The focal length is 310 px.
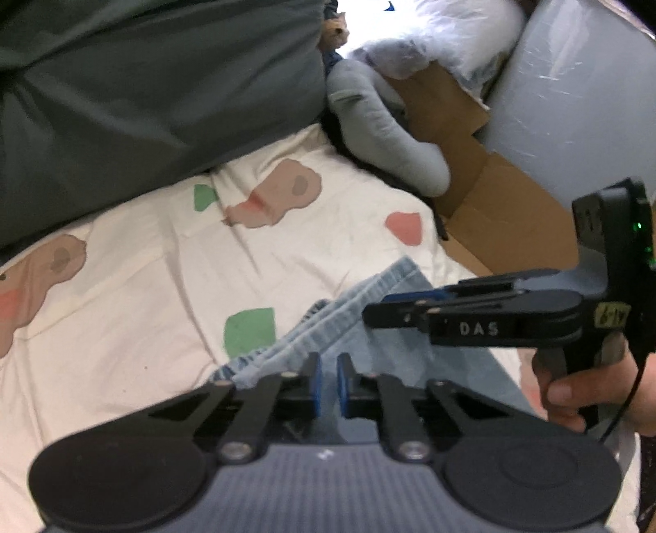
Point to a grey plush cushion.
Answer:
[381, 131]

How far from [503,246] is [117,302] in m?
0.692

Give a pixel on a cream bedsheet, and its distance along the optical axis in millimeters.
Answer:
(164, 287), 232 millimeters

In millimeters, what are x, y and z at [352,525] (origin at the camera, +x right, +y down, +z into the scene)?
(4, 38, 39)

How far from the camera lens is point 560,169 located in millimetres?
481

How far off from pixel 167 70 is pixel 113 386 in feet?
0.982

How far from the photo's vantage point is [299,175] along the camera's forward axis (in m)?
0.386

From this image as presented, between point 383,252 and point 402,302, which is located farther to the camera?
point 383,252

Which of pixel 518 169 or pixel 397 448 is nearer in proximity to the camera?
pixel 397 448

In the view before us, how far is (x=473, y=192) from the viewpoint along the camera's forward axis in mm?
605

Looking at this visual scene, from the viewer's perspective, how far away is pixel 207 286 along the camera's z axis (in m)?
0.246

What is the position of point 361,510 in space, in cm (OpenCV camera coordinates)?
(0.5, 3.8, 4.3)

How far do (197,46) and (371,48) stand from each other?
1.317 ft

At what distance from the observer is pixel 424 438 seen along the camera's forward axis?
64 mm

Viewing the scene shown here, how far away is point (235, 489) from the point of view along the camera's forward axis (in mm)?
47

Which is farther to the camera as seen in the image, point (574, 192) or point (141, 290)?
point (574, 192)

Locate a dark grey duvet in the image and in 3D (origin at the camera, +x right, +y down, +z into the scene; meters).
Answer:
(144, 82), at (-0.187, -0.210, 0.211)

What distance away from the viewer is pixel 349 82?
387 millimetres

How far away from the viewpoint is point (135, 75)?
0.652ft

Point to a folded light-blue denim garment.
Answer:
[312,332]

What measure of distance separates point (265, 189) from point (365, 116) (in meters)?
0.186
